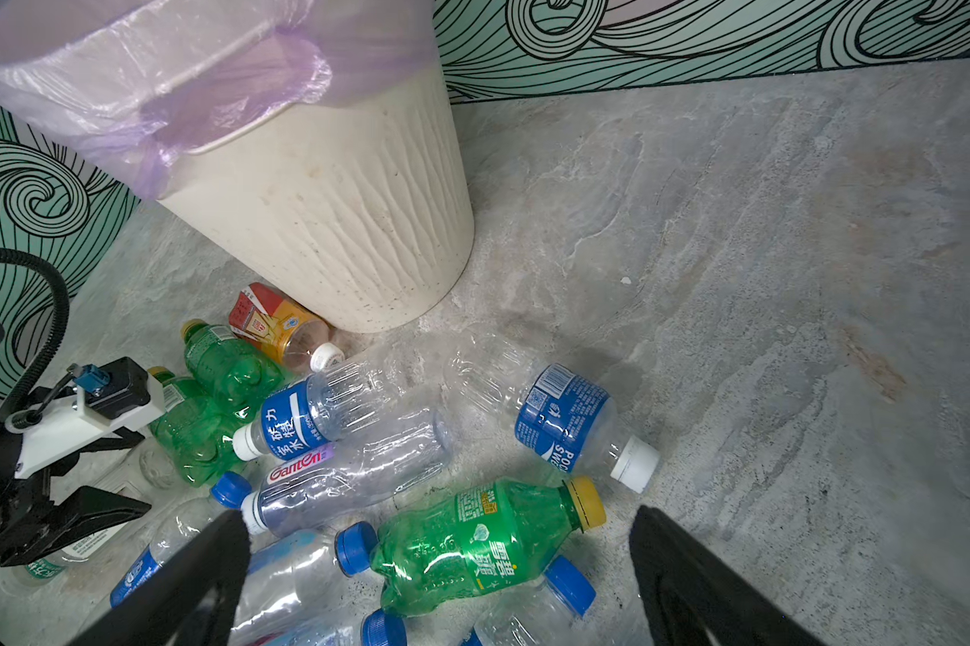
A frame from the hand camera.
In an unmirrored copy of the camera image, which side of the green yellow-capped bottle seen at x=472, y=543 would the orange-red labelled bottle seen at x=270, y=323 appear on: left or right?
Left.
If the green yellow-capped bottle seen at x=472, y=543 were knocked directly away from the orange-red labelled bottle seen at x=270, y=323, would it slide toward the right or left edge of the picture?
Right.
